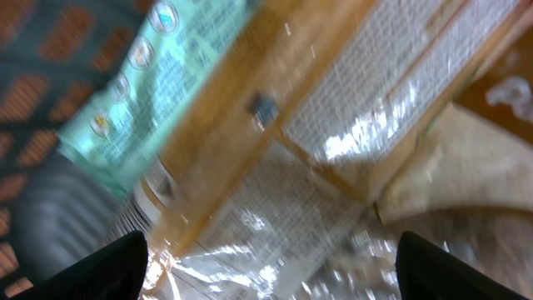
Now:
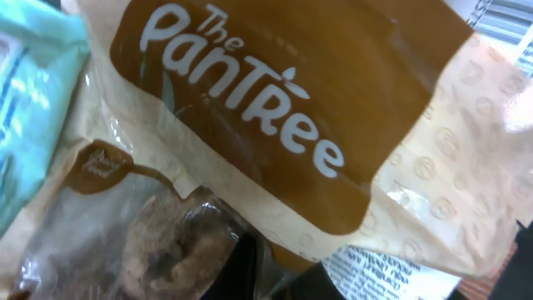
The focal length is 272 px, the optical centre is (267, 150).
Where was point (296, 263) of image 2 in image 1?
on the gripper
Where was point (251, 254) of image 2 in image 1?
on the gripper
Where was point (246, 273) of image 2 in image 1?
on the gripper
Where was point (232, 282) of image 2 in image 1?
on the gripper
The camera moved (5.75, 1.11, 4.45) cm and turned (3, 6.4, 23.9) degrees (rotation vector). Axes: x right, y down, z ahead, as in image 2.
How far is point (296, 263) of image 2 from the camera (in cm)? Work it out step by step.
Match in image 1: it moves with the camera, so can't triangulate
Depth by eye: about 7.2 cm
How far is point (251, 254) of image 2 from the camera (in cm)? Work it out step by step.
Match in image 1: it moves with the camera, so can't triangulate
Depth by eye: about 7.7 cm
